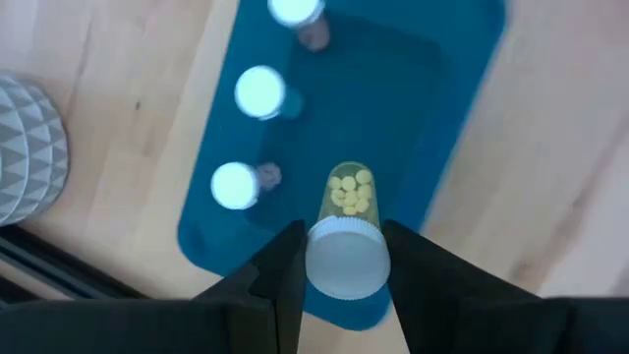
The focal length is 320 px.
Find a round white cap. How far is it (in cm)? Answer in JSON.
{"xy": [260, 87], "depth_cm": 16.7}
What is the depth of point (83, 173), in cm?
26.5
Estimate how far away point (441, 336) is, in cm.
6.6
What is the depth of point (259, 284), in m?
0.06
